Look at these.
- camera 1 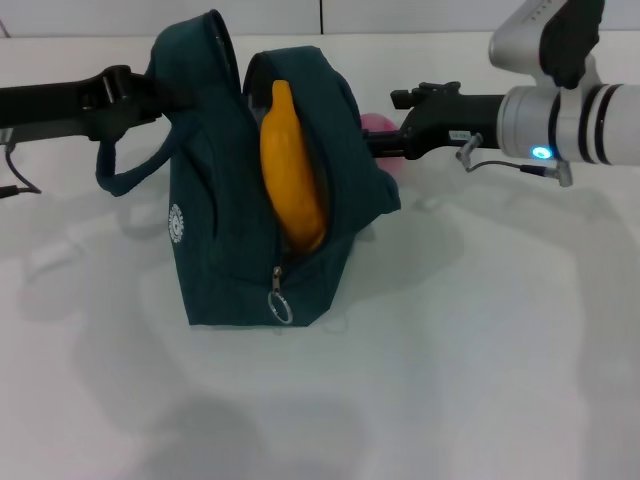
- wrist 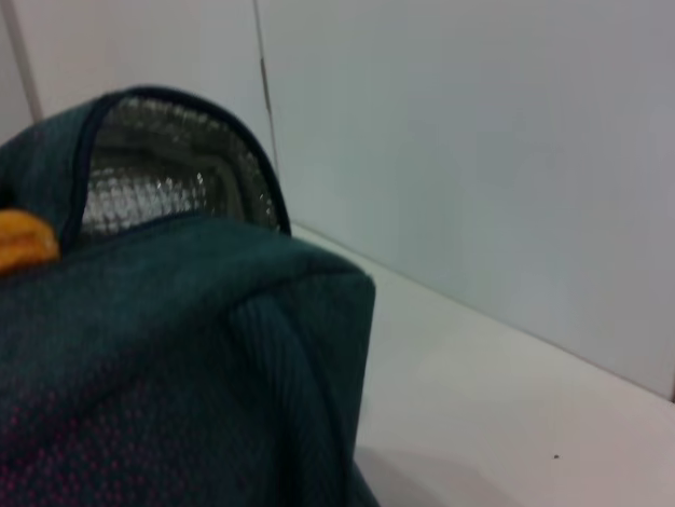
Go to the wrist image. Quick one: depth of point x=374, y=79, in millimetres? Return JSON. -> {"estimate_mm": 405}
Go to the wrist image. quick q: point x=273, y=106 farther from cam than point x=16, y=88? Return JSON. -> {"estimate": false}
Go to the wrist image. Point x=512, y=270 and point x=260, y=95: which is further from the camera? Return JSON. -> {"estimate": "point x=260, y=95"}
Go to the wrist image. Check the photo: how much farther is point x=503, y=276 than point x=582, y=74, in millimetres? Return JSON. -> {"estimate_mm": 92}
